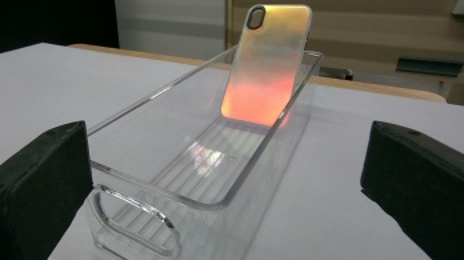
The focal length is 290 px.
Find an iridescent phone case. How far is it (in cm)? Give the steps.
Position in the image: (270, 54)
Endpoints: (236, 54), (296, 69)
Span in pixels = √((296 − 236)² + (69 − 54)²) = 62 px
Actual span ≈ 6.8 cm
Distance = focal length × actual span ÷ span in pixels = 290 × 6.8 ÷ 62 = 31.8 cm
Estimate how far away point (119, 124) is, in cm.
19.1
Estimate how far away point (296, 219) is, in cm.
19.8
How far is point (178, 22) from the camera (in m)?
1.65
